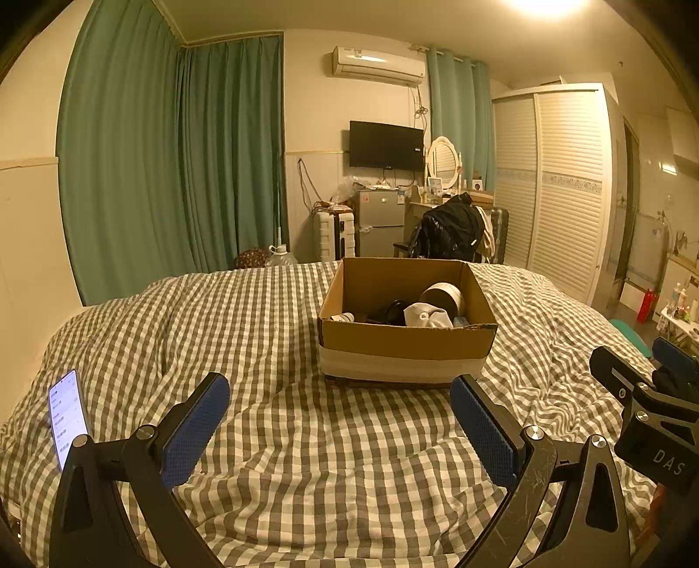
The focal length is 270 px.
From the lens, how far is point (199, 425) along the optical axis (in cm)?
7.8

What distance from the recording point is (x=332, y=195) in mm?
2270

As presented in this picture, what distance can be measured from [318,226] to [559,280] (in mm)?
2251

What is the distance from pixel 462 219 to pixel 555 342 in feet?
3.76

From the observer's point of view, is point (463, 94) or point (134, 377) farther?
point (463, 94)

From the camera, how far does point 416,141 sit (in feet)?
7.13

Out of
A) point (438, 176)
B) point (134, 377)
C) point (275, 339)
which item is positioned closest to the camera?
point (134, 377)

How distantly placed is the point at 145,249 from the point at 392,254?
185.7 cm

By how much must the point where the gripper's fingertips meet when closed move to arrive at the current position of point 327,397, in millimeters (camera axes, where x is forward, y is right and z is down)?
(202, -14, 91)

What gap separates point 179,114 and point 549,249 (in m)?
3.58

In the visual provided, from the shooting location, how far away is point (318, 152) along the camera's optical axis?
211.0 centimetres

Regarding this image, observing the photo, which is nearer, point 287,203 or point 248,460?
point 248,460

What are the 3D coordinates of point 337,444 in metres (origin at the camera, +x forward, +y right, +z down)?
(0.261, -0.001, 0.155)

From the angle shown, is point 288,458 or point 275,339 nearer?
point 288,458

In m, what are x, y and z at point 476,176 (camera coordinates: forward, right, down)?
(2.433, 1.493, -1.336)

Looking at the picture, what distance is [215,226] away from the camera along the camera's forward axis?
2175 mm

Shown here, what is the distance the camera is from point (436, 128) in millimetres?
2178

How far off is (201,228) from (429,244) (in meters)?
1.90

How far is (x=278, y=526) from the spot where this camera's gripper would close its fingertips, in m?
0.16

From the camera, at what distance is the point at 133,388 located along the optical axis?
0.29 metres

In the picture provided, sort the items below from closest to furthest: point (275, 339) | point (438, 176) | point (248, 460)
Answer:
1. point (248, 460)
2. point (275, 339)
3. point (438, 176)

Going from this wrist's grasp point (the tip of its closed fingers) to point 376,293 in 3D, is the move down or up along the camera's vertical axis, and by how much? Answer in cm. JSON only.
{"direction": "up", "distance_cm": 4.5}

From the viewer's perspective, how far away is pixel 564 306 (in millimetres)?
474

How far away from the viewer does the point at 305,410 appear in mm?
309

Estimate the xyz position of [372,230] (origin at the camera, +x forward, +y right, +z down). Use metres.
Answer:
(2.105, 0.268, -0.551)

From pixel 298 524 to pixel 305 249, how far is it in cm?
237.3

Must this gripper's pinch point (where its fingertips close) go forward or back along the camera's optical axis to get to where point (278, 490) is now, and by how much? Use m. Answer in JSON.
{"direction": "forward", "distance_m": 0.056}
